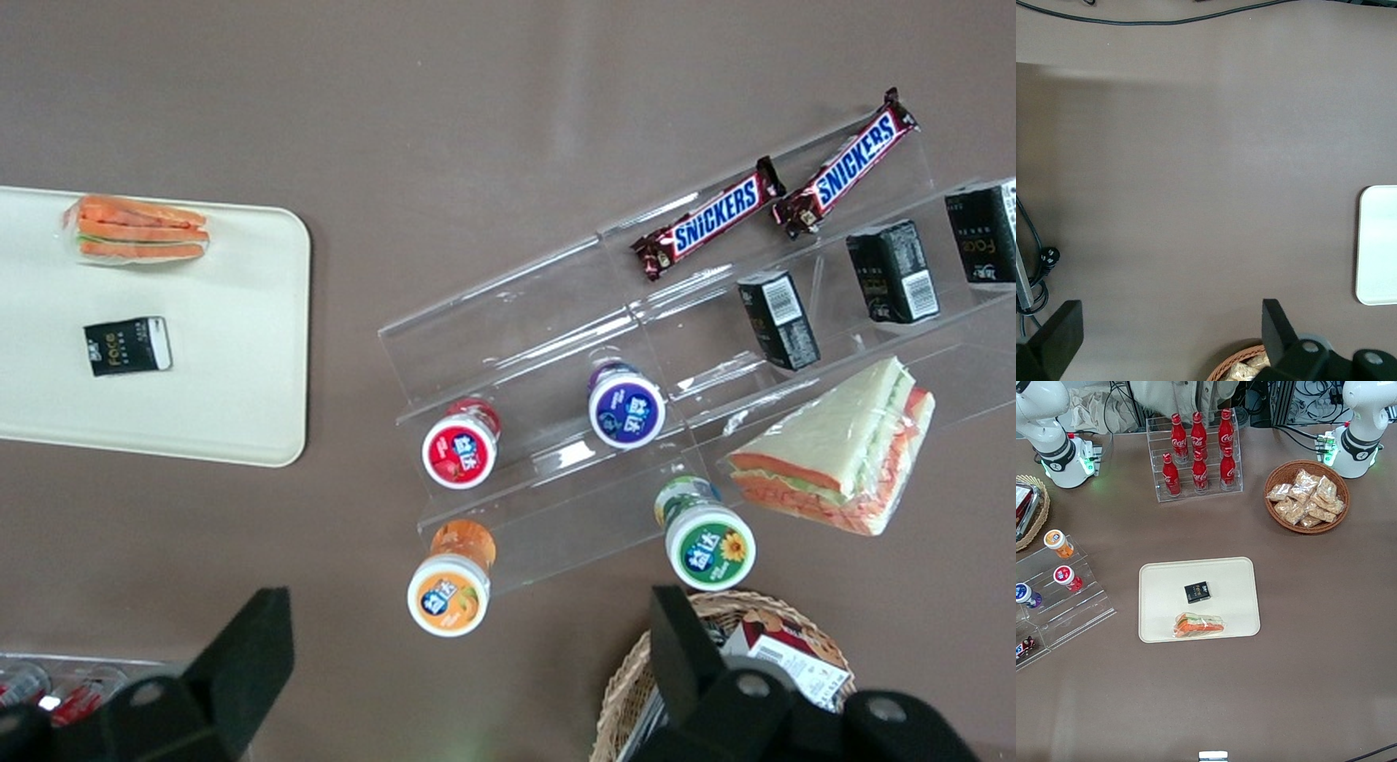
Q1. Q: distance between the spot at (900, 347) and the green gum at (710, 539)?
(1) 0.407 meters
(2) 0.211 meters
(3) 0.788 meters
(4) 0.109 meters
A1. 2

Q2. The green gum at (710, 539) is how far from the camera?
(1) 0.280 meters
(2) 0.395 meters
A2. 2

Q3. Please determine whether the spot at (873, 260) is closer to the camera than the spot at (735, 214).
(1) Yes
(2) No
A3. 1

